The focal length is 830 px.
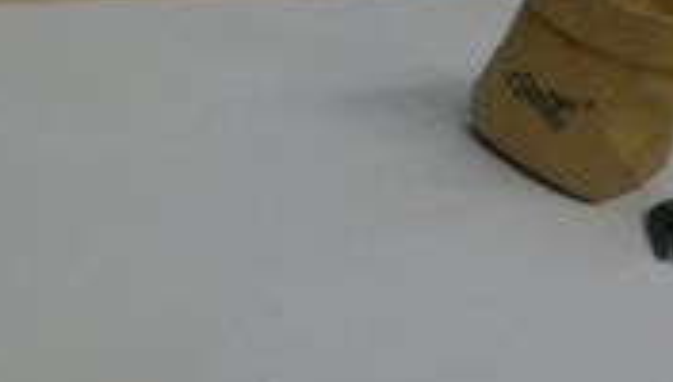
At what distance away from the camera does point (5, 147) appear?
28.0 centimetres

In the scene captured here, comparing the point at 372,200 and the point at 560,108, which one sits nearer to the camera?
the point at 372,200

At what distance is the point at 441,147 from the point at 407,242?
7.9 centimetres

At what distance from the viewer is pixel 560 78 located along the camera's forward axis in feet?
1.07

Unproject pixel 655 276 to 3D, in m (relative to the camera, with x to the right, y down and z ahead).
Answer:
(0.116, 0.032, 0.306)

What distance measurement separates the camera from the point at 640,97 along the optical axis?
1.040 feet

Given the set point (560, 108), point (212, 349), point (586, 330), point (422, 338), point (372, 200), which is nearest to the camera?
point (212, 349)

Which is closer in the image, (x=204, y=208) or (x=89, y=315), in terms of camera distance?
(x=89, y=315)

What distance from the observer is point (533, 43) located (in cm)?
33.4

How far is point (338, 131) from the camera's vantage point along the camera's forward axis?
344 millimetres

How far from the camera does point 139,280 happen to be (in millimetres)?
238

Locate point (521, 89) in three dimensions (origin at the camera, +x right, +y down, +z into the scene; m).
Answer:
(0.073, -0.039, 0.339)

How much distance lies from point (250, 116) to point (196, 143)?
0.03 m

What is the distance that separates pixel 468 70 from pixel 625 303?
178 mm

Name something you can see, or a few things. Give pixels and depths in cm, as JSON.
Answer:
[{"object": "pouch", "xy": [602, 74], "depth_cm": 31.6}]

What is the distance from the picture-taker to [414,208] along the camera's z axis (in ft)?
1.01

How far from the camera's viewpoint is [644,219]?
0.34m

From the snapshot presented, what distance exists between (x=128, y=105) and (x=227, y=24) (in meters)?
0.11
